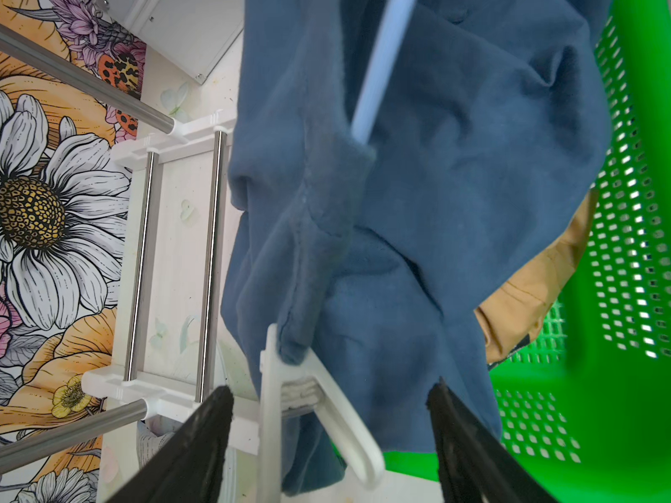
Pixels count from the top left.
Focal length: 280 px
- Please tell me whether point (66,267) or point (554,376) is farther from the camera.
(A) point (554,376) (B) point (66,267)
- B
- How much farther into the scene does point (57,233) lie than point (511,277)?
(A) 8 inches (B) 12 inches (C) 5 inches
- B
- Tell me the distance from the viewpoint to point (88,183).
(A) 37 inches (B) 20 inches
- B
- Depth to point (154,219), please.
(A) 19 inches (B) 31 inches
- A
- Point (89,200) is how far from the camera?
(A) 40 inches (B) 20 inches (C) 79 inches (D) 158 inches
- B
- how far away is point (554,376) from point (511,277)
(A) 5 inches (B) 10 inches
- A
